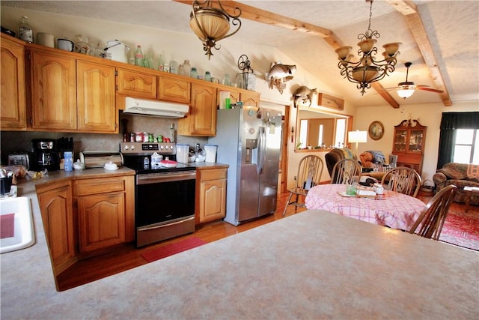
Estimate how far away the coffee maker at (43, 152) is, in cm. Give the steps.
Edge pixels: (47, 138), (47, 170)
True size ≈ 31.5 cm
Size in the image = 170 - 138 = 32 px
Focal length ≈ 240 px
Distance = focal length × true size / size in the image = 240 × 31.5 / 32 = 236.2 cm
